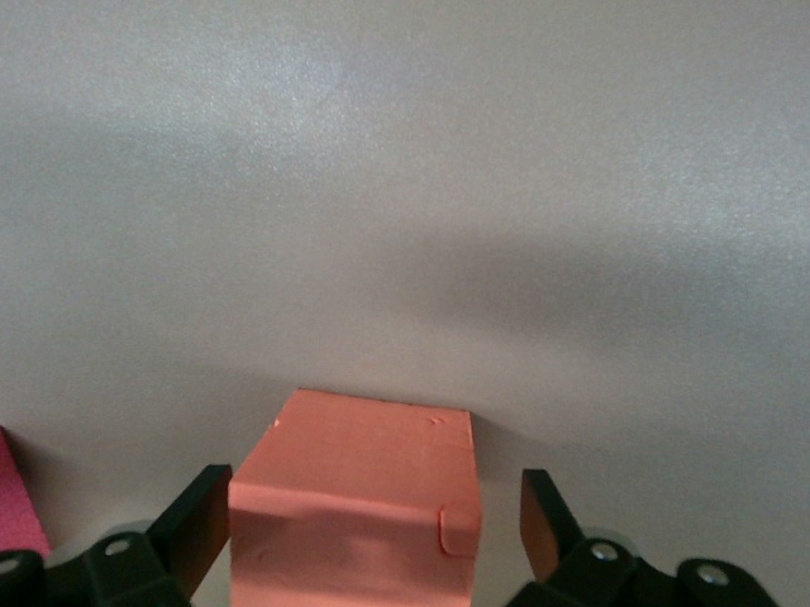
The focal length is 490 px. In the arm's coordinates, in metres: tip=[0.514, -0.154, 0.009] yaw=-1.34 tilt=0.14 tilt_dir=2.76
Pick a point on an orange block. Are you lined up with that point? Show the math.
Orange block: pixel (361, 507)
Spot straight below the gripper: (378, 494)
Offset right in the picture ≈ 0.003 m
Offset up in the picture ≈ 0.025 m, ignoring height (the point only appears below the landing spot because of the viewpoint)
Picture right, in the arm's axes = (cos(yaw), sin(yaw)) = (cos(-1.34), sin(-1.34)) = (0.229, -0.973)
Picture up, in the arm's axes = (-sin(yaw), cos(yaw)) = (0.973, 0.229)
Move = offset right · picture right + offset up · picture up = 0.003 · (0.229, -0.973) + 0.025 · (0.973, 0.229) = (0.025, 0.003) m
Goal = tip + move = (0.514, -0.154) + (0.025, 0.003) = (0.539, -0.151) m
Length of the move = √(0.025² + 0.003²) = 0.025 m
Lined up (within 0.02 m)? 0.025 ≥ 0.02, so no
